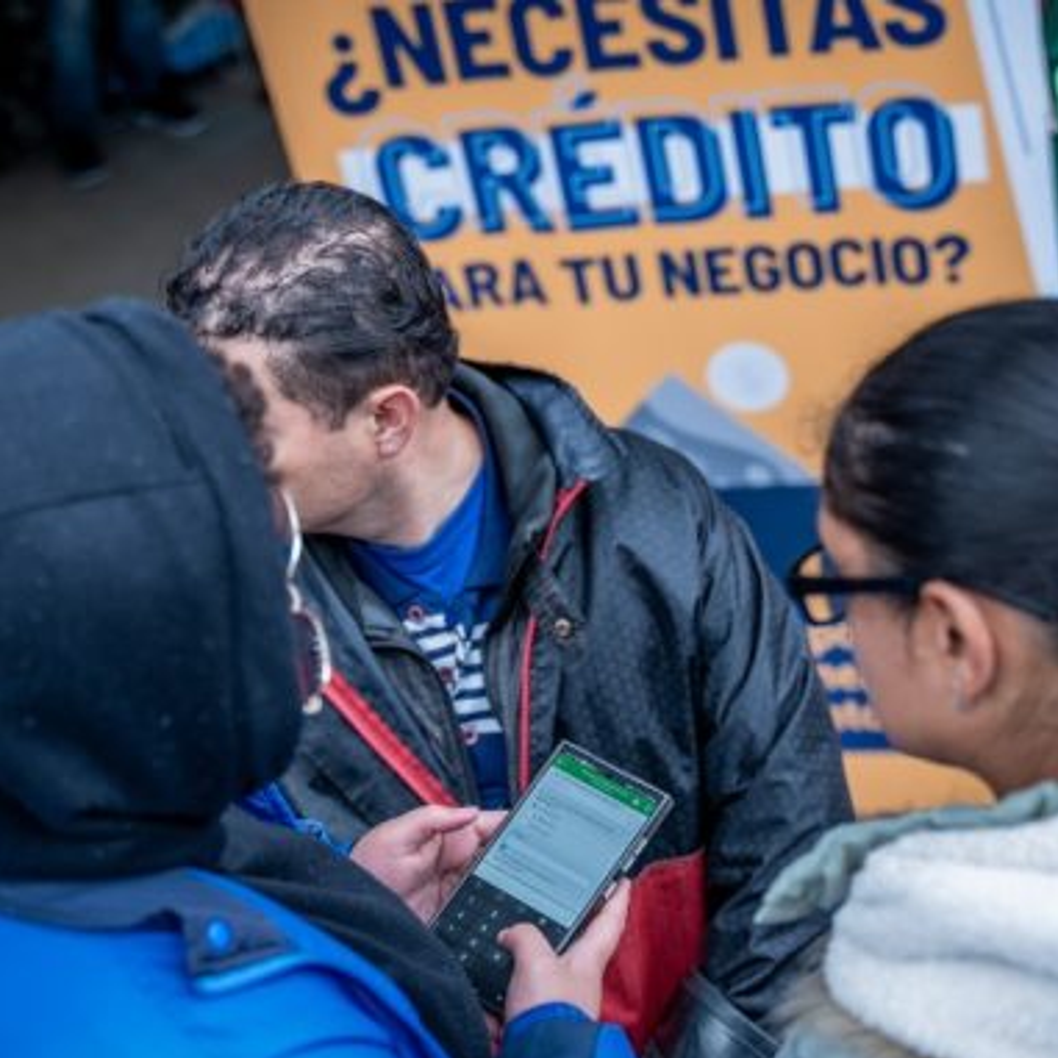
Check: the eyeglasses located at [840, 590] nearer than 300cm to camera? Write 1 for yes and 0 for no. 1
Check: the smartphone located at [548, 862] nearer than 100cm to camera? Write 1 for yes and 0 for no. 0
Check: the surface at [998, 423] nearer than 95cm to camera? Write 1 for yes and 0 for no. 0
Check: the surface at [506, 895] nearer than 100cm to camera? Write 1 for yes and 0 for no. 0
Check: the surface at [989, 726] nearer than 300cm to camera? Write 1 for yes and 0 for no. 1
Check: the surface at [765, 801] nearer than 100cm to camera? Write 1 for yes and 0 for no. 0
